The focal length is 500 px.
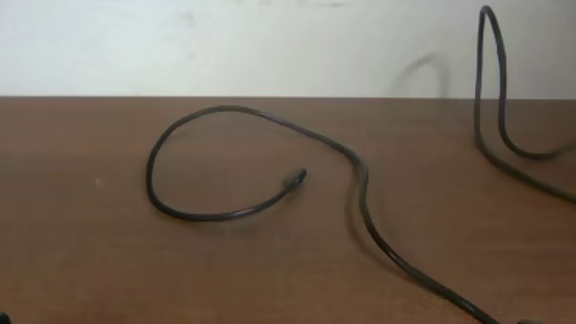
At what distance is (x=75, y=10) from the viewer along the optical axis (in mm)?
567

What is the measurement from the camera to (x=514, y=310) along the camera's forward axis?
0.330m

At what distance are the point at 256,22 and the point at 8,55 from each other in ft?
0.992

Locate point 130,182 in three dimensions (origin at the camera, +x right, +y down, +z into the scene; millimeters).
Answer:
(-143, 18, 452)

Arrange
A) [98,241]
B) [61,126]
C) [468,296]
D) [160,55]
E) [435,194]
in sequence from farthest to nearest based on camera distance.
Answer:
[160,55] → [61,126] → [435,194] → [98,241] → [468,296]

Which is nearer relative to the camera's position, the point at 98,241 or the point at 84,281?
the point at 84,281

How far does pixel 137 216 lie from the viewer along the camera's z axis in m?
0.408

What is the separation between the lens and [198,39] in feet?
1.932

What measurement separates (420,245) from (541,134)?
0.260 metres

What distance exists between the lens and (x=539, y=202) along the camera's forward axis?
1.446 ft

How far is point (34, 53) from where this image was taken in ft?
1.937

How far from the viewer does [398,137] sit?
21.27 inches

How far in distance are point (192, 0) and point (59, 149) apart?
0.723 ft

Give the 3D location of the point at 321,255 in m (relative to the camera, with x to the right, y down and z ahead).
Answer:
(0.024, 0.069, 0.373)

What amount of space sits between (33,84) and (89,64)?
0.080m

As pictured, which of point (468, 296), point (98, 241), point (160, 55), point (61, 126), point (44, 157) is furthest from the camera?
point (160, 55)

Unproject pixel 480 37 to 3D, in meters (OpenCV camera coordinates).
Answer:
(0.225, -0.145, 0.598)

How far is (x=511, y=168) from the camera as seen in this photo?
0.486 metres

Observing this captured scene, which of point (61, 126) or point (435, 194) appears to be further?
point (61, 126)

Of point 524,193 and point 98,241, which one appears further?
point 524,193

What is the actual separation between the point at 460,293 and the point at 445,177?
0.501 feet

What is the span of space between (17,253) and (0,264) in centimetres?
1.4

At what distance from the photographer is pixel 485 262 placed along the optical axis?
37.0 centimetres
